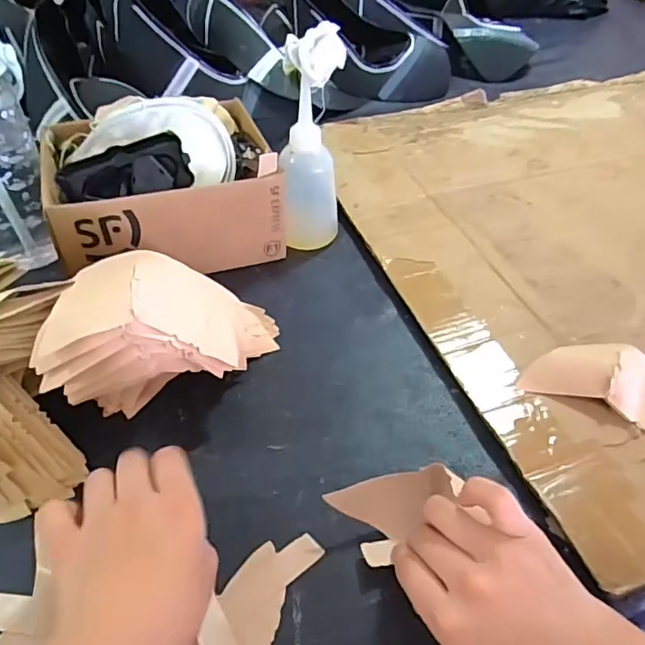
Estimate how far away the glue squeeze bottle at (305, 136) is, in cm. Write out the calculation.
Edges: (319, 22), (309, 251)
True size ≈ 21.6 cm
Apparent size = sqrt((319 - 309)^2 + (251 - 22)^2) = 229 px
Focal length ≈ 540 px
Distance from the camera = focal length * true size / apparent size = 540 * 21.6 / 229 = 50.9 cm
